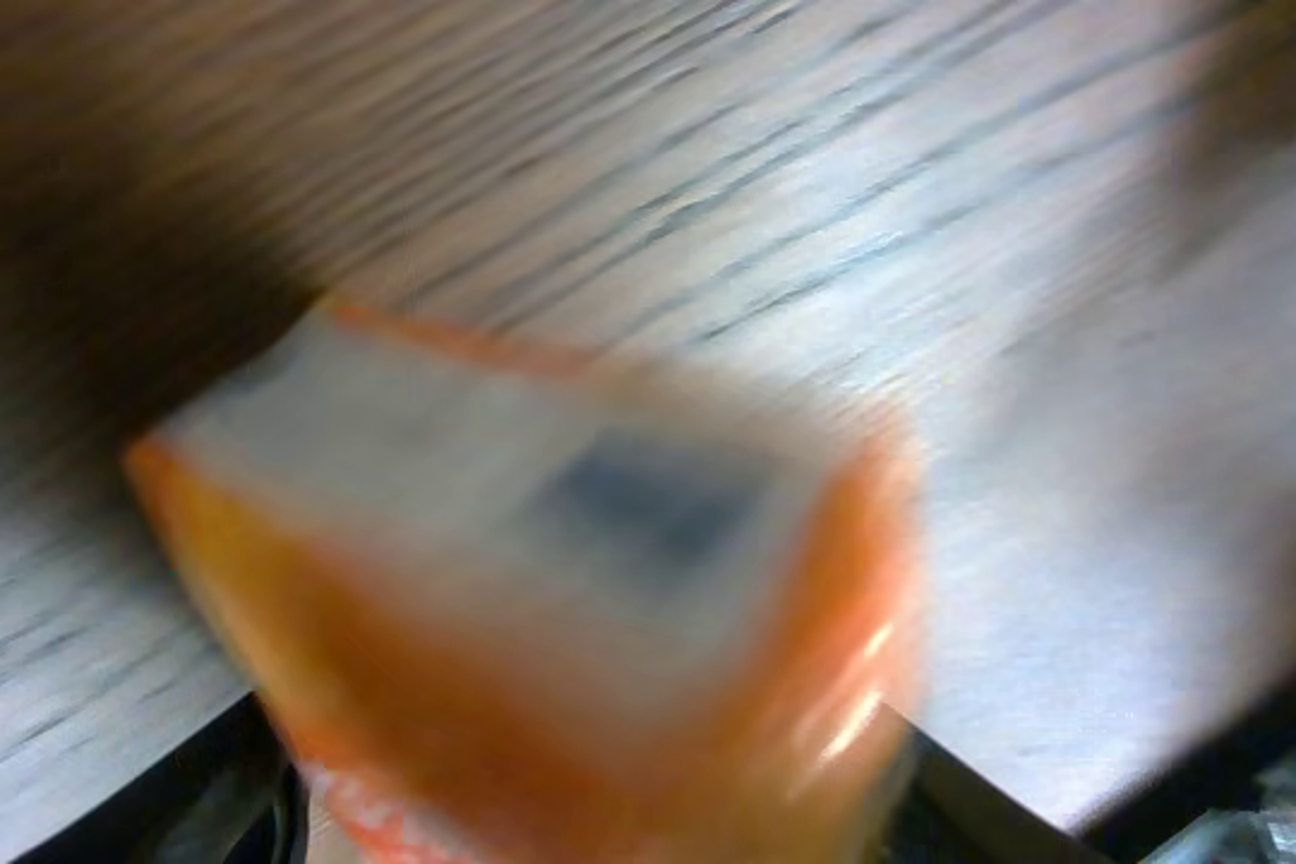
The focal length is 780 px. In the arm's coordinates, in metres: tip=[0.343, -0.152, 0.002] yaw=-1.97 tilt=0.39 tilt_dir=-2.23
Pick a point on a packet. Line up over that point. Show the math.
Packet: pixel (553, 589)
Where the gripper would land: (513, 628)
Error right in the picture ≈ -0.002 m
Error up in the picture ≈ 0.024 m
Picture right, in the arm's axes = (cos(yaw), sin(yaw)) = (cos(-1.97), sin(-1.97)) = (-0.389, -0.921)
Picture up, in the arm's axes = (-sin(yaw), cos(yaw)) = (0.921, -0.389)
Move = error right * picture right + error up * picture up = -0.002 * (-0.389, -0.921) + 0.024 * (0.921, -0.389) = (0.023, -0.007) m
New position = tip + move = (0.343, -0.152) + (0.023, -0.007) = (0.366, -0.159) m
Length of the move = sqrt(0.023^2 + (-0.007)^2) = 0.024 m
Already lined up (within 0.02 m)? 0.024 >= 0.02, so no
